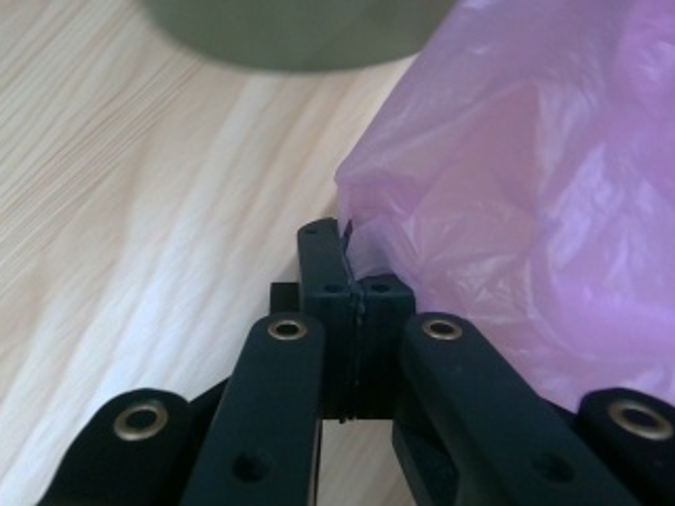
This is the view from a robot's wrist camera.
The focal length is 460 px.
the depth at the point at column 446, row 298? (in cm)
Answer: 9.6
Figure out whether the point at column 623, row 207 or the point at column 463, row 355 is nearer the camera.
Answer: point at column 463, row 355
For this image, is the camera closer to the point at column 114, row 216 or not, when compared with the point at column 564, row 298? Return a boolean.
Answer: False
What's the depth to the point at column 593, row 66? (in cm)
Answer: 13.4
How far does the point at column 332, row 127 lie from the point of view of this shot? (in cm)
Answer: 14.3
